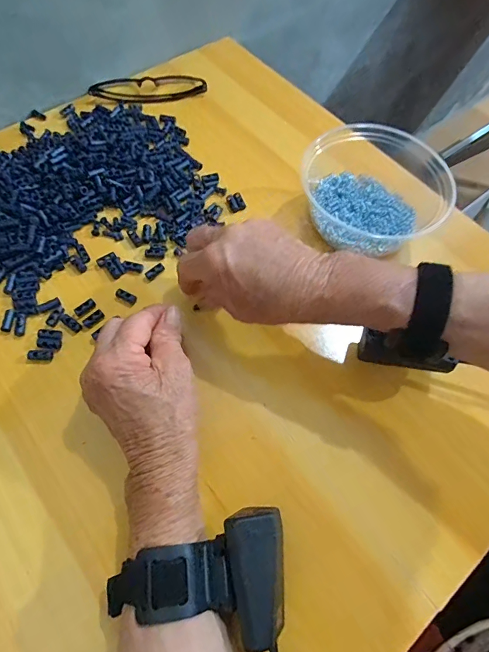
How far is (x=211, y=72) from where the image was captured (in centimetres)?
50.3

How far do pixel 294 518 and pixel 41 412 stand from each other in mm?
208

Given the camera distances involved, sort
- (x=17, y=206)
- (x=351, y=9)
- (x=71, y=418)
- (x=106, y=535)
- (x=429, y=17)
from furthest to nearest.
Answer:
(x=429, y=17) → (x=351, y=9) → (x=17, y=206) → (x=71, y=418) → (x=106, y=535)

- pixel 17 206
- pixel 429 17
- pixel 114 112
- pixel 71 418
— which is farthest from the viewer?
pixel 429 17

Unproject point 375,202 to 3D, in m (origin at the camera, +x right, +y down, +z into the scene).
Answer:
(0.131, -0.123, 0.395)

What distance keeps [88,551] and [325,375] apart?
216 millimetres

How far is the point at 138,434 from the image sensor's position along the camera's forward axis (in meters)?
0.253

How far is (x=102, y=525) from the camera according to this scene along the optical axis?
0.276 metres

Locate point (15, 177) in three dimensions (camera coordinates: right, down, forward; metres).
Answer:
(-0.230, -0.149, 0.398)

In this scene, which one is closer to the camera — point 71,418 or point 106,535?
point 106,535

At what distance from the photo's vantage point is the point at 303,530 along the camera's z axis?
281 millimetres

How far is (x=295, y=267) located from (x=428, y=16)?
870 millimetres

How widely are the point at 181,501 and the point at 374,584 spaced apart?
0.145m

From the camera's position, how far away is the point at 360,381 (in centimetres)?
33.0

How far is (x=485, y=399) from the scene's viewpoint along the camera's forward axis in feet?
1.078

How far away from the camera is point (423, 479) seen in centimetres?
29.9

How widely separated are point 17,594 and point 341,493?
22.6 cm

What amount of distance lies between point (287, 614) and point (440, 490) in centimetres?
14.1

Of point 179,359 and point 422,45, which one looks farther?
point 422,45

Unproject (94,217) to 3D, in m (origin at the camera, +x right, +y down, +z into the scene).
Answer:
(-0.147, -0.107, 0.389)

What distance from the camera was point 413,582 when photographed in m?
0.269

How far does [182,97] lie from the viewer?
1.566 feet

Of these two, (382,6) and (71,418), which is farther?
(382,6)
